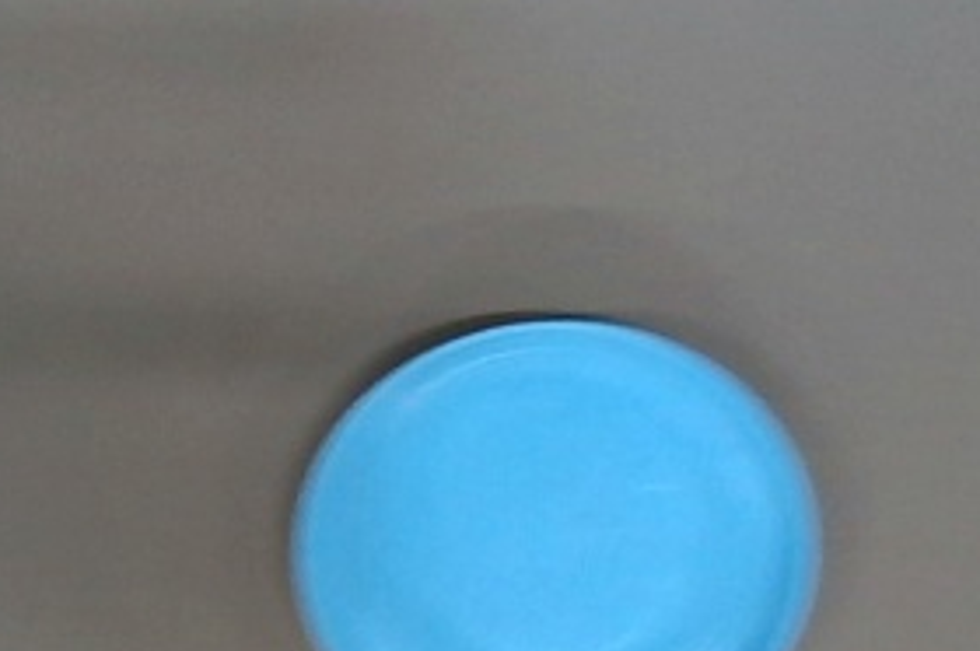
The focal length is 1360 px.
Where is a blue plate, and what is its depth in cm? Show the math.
Pixel: (558, 526)
Edge pixels: (295, 547), (817, 547)
Span in pixels = 817 − 295 = 522 px
Physical span ≈ 20.1 cm
Depth = focal length × physical span ÷ span in pixels = 1360 × 20.1 ÷ 522 = 52.4 cm
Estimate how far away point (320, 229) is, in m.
0.52
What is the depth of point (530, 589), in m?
0.55
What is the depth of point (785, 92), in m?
0.48
